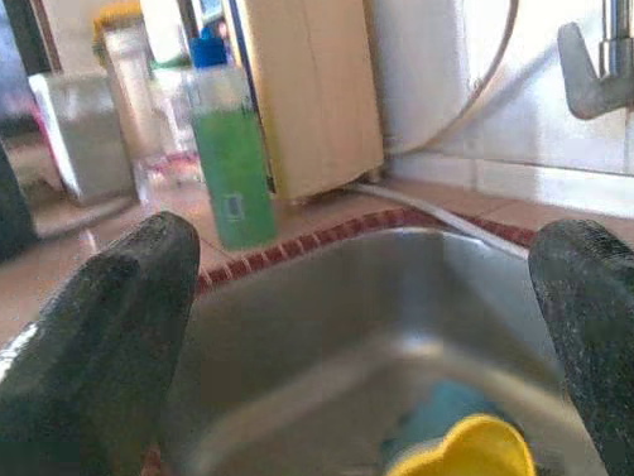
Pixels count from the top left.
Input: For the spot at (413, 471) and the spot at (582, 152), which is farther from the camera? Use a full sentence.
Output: Comparing how far the spot at (413, 471) and the spot at (582, 152) are from the camera, the farther is the spot at (582, 152).
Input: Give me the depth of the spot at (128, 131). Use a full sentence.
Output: Relative to the camera, the spot at (128, 131) sits at a depth of 83.0 centimeters.
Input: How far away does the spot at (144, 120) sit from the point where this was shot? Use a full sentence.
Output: In this image, the depth of the spot at (144, 120) is roughly 90.6 centimeters.
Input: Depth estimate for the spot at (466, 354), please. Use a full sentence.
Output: Seen from the camera, the spot at (466, 354) lies at a depth of 48.9 centimeters.
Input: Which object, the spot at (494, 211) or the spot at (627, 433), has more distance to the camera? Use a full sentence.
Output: Seen from the camera, of the spot at (494, 211) and the spot at (627, 433) the further one is the spot at (494, 211).
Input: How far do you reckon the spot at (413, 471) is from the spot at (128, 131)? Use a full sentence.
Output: The spot at (413, 471) and the spot at (128, 131) are 72.0 centimeters apart.
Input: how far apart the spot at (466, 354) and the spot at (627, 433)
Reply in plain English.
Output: Straight-line distance, the spot at (466, 354) to the spot at (627, 433): 43.6 centimeters.
